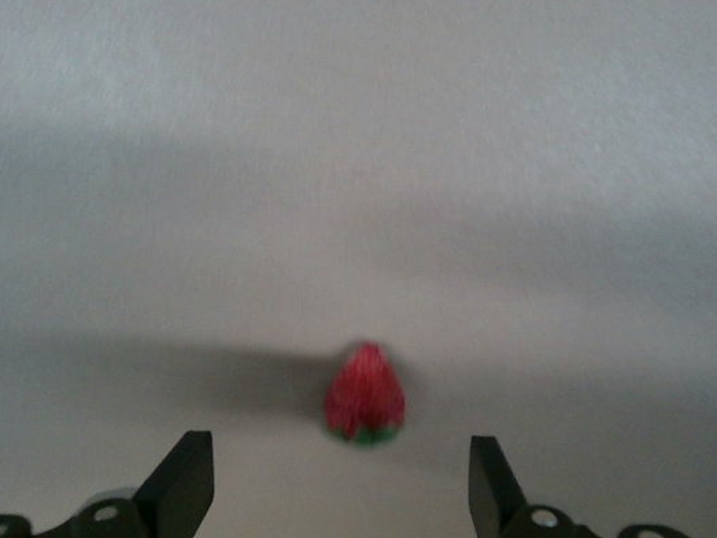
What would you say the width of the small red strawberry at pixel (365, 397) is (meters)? around 0.032 m
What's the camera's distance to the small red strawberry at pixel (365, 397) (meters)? around 0.207 m
